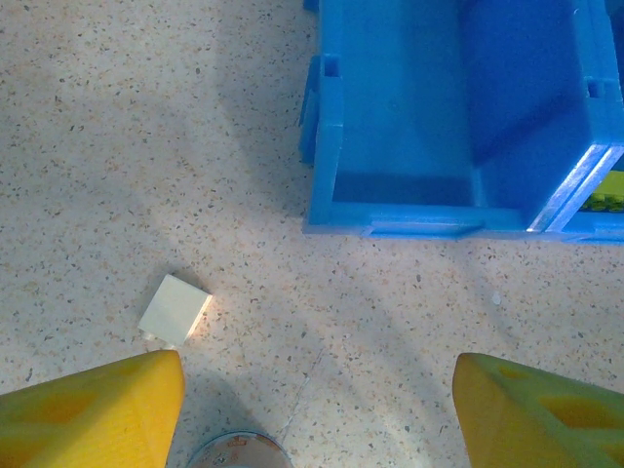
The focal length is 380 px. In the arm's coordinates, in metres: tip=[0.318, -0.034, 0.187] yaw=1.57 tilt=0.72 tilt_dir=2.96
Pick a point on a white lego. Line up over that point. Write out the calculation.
White lego: pixel (172, 316)
Going straight down, the gripper lands at: (278, 340)
Gap right in the picture ≈ -0.069 m
Gap up in the picture ≈ 0.015 m
Picture right, in the arm's axes = (cos(yaw), sin(yaw)) = (cos(1.57), sin(1.57)) = (0.001, 1.000)
Picture up, in the arm's axes = (-sin(yaw), cos(yaw)) = (-1.000, 0.001)
Move = gap right × picture right + gap up × picture up = -0.069 × (0.001, 1.000) + 0.015 × (-1.000, 0.001) = (-0.015, -0.069) m
Goal = tip + move = (0.318, -0.034) + (-0.015, -0.069) = (0.303, -0.103) m
Length of the move = √((-0.015)² + (-0.069)²) = 0.071 m
Lined up to begin with (within 0.02 m)? 0.071 ≥ 0.02, so no
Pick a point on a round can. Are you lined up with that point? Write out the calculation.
Round can: pixel (235, 448)
Going straight down, the gripper lands at: (278, 340)
Gap right in the picture ≈ -0.025 m
Gap up in the picture ≈ -0.059 m
Picture right, in the arm's axes = (cos(yaw), sin(yaw)) = (cos(1.57), sin(1.57)) = (0.001, 1.000)
Picture up, in the arm's axes = (-sin(yaw), cos(yaw)) = (-1.000, 0.001)
Move = gap right × picture right + gap up × picture up = -0.025 × (0.001, 1.000) + (-0.059) × (-1.000, 0.001) = (0.059, -0.025) m
Goal = tip + move = (0.318, -0.034) + (0.059, -0.025) = (0.377, -0.059) m
Length of the move = √(0.059² + (-0.025)²) = 0.064 m
Lined up (within 0.02 m)? 0.064 ≥ 0.02, so no
